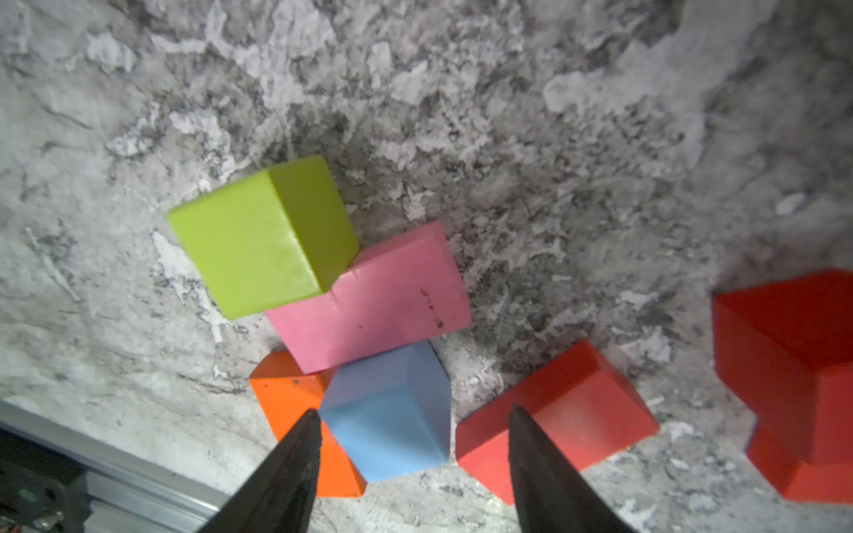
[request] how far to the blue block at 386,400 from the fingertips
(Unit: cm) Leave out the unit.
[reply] 1.8
